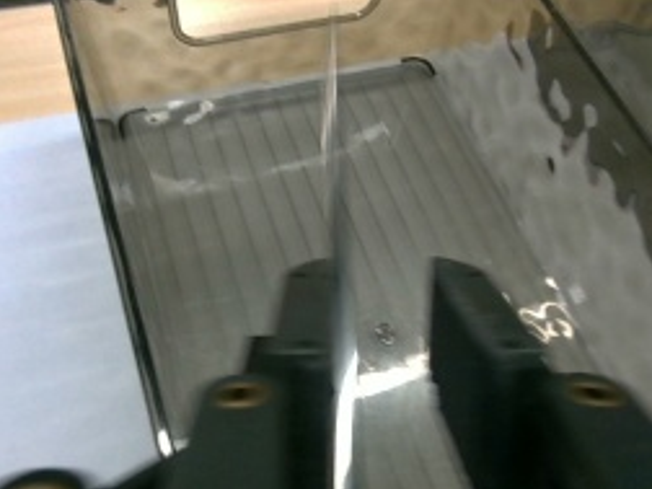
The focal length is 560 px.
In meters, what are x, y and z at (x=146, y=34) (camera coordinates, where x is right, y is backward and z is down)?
(-0.068, -0.216, -0.079)

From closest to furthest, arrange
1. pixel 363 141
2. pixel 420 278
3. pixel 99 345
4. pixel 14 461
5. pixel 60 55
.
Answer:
pixel 14 461 → pixel 99 345 → pixel 420 278 → pixel 363 141 → pixel 60 55

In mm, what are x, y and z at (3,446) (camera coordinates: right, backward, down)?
(-103, -177, 64)

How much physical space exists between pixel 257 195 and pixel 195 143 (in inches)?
1.45

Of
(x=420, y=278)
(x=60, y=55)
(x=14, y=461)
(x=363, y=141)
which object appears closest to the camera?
(x=14, y=461)

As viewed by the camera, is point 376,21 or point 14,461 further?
point 376,21

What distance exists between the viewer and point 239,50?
24.0cm

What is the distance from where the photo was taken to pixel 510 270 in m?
0.223

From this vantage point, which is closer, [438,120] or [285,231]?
[285,231]

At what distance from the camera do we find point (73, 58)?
0.519 ft

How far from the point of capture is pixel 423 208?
234 mm

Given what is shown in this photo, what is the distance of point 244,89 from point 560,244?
0.150 meters

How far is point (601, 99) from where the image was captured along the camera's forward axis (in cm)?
17.8

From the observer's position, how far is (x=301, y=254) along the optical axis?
21.8 cm

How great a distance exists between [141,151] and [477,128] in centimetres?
14.4

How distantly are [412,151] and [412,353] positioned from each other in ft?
0.303

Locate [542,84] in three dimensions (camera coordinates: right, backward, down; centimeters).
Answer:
(7.8, -20.2, -5.7)

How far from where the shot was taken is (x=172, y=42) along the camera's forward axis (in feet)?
0.734

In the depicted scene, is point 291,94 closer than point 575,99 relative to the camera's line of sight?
No

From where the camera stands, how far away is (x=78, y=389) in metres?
0.188

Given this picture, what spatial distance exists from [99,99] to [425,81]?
149mm

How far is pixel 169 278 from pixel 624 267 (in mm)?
159

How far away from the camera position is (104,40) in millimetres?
209
